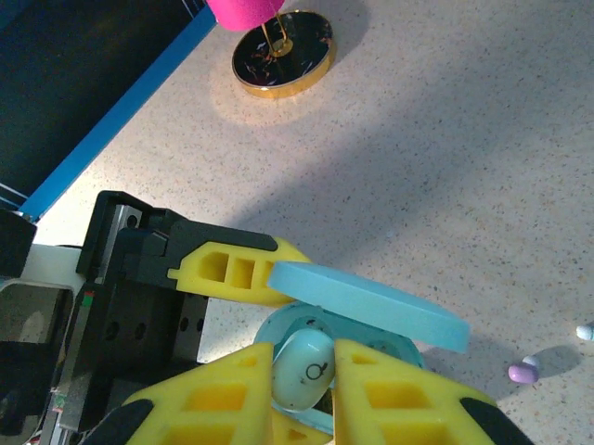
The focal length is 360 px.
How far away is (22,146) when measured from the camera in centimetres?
55.3

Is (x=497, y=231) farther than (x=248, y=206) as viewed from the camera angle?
No

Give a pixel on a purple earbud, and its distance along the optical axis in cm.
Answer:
(522, 372), 29.1 cm

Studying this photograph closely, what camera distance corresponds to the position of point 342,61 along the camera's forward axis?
0.507m

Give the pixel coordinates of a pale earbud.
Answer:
(585, 332)

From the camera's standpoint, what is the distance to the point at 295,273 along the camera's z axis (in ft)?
0.319

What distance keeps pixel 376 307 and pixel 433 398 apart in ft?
0.094

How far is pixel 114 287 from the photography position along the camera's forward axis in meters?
0.129

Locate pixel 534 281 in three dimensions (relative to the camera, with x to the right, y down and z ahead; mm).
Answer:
(215, 50, 329)

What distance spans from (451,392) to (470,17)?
21.71 inches

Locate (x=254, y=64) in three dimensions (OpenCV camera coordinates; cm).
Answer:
(-6.3, -23.5, 52.4)

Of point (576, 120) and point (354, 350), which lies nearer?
point (354, 350)

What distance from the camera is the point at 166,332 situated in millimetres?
163

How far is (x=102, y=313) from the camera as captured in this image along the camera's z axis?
0.126 meters

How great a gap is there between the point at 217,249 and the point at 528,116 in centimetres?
40.8

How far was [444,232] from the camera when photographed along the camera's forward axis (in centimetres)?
37.0

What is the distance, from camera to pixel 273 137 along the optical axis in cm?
48.5

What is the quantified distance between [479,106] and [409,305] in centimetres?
40.8

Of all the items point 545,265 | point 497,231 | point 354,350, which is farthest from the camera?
point 497,231
